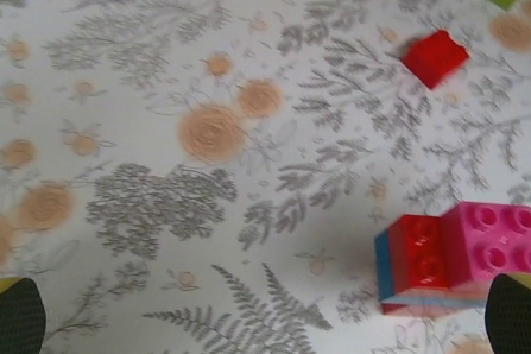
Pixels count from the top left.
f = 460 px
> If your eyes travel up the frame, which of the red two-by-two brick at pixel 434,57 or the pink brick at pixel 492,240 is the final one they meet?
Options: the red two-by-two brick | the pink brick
the red two-by-two brick
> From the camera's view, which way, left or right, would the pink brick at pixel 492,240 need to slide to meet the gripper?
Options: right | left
left
